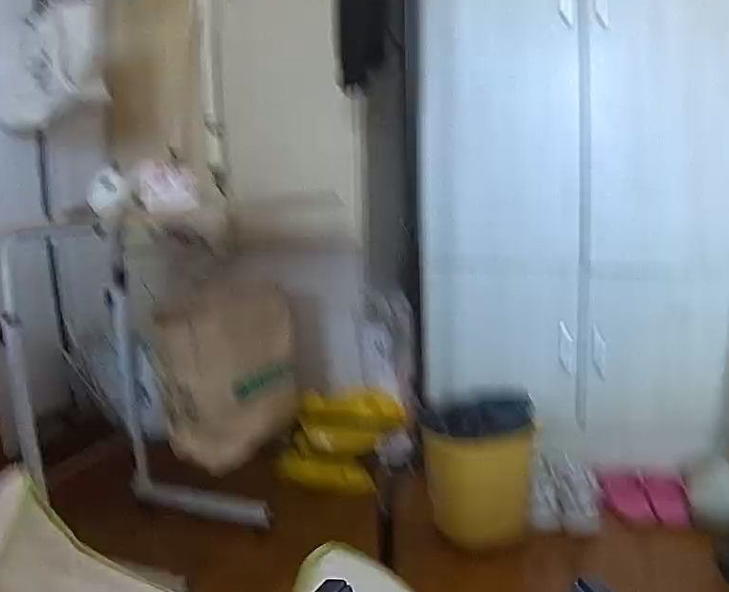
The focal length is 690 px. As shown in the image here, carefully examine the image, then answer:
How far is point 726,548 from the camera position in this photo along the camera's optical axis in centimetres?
115.8

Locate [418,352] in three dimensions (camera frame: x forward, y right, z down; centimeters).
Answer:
(159.5, 12.3, 12.9)

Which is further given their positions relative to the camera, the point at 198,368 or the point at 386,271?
the point at 386,271

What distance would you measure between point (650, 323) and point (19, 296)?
1523 mm

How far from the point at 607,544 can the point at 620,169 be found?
79.1cm

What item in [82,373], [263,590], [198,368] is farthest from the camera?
[82,373]

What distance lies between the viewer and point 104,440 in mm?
1539

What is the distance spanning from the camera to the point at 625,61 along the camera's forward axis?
4.566ft

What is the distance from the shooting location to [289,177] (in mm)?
1748

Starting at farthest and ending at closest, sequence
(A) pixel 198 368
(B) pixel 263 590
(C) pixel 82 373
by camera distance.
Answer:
(C) pixel 82 373 → (A) pixel 198 368 → (B) pixel 263 590

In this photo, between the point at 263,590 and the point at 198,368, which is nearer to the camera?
the point at 263,590

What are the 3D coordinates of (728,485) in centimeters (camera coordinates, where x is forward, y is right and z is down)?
(130.7, 77.1, 38.2)

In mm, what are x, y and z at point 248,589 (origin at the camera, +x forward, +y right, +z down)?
(1179, -222, 519)

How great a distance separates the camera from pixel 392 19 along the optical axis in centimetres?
129.5

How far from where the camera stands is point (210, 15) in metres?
1.754

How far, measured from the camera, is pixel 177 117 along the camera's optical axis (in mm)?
1835

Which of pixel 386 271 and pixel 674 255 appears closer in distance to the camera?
pixel 674 255

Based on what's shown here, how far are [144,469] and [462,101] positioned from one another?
3.539 feet

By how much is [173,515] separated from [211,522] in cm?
10.0

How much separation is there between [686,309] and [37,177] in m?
1.632

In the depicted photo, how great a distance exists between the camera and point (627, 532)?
1.299 m

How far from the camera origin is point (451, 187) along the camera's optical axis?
5.033ft

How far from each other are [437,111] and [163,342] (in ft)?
2.483
